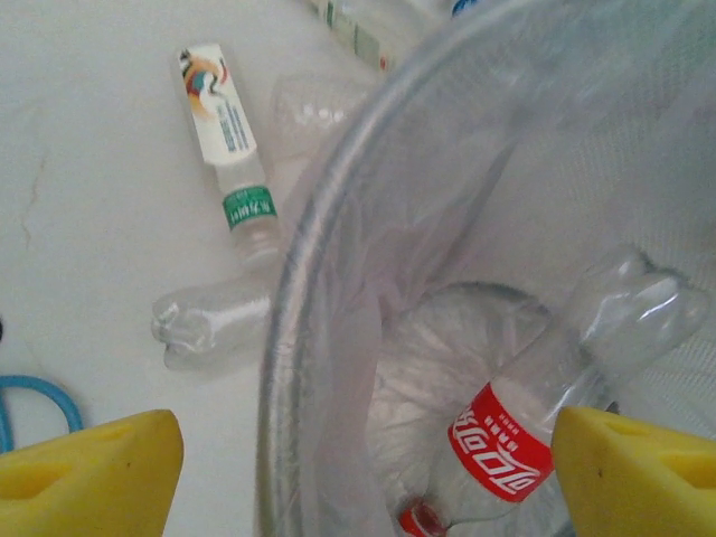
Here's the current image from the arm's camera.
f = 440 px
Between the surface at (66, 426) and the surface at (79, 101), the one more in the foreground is the surface at (66, 426).
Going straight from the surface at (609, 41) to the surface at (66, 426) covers 414 mm.
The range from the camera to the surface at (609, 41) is 157 mm.
